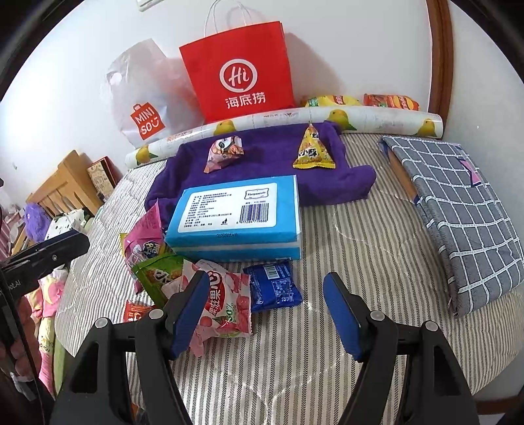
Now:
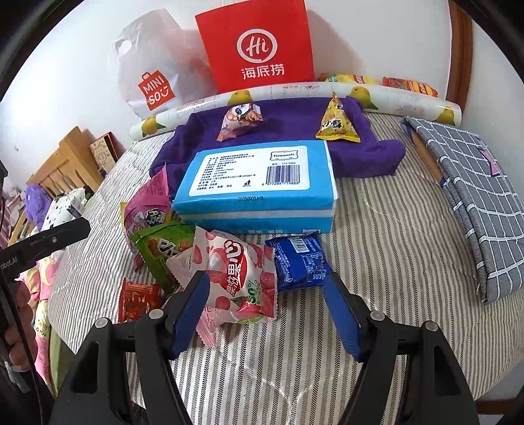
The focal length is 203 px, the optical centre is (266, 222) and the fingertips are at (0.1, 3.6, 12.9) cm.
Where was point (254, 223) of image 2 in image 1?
[233, 254]
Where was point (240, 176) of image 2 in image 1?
[219, 214]
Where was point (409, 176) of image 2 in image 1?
[382, 197]
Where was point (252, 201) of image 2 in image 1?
[228, 237]
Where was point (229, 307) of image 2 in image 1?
[211, 325]
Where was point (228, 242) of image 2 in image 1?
[209, 273]
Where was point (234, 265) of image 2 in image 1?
[214, 291]
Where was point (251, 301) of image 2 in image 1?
[228, 320]
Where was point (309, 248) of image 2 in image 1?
[280, 274]
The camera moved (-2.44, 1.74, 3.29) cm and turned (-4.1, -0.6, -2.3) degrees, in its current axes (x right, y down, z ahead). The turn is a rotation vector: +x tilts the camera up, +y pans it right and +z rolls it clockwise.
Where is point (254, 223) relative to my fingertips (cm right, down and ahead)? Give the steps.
In image 1: (233, 254)
Lens distortion: small
Without the rotation = (233, 254) rotated by (4.1, 0.6, 2.3) degrees = (234, 238)
Parallax in x = 234 - 254 = -20 px
Pixels from centre = 234 - 266 = -32 px
Depth = (focal length · move right - pixels from centre · move ahead) / parallax = (203 · (-2.44) - (-32) · 3.29) / (-20) = (-495.32 - (-105.28)) / (-20) = -390.04 / (-20) = 19.5 cm
Right of the camera = (x - centre x) · depth / focal length = (254 - 266) · 19.5 / 203 = -1.2 cm
Down from the camera = (y - centre y) · depth / focal length = (223 - 222) · 19.5 / 203 = 0.1 cm
Offset = (right, down, depth) - fingertips = (-1.2, 0.1, 19.5) - (0.1, 3.6, 12.9) = (-1.3, -3.5, 6.6) cm
Would closing now pinch that exact spot? no
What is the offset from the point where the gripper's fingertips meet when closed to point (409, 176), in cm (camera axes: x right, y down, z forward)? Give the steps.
In image 1: (382, 197)
Lens distortion: too large to triangulate
Estimated depth ≈ 23.1 cm
Right of the camera ≈ 20.6 cm
Down from the camera ≈ -6.7 cm
Offset = (right, down, depth) - fingertips = (20.6, -6.7, 23.1) - (0.1, 3.6, 12.9) = (20.5, -10.3, 10.2) cm
Would closing now pinch that exact spot? no
